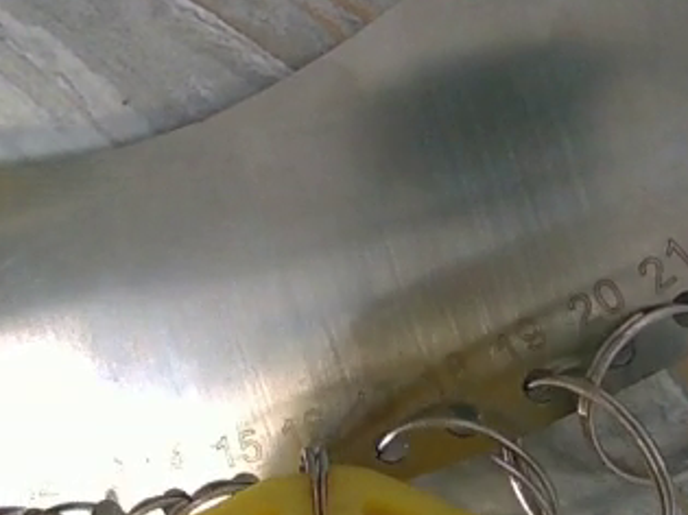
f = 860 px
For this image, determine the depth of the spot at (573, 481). 0.110 metres
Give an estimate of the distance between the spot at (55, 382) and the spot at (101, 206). 0.025 metres
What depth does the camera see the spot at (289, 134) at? 0.105 metres
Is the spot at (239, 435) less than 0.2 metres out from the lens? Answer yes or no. yes
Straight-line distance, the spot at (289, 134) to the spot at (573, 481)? 0.056 metres
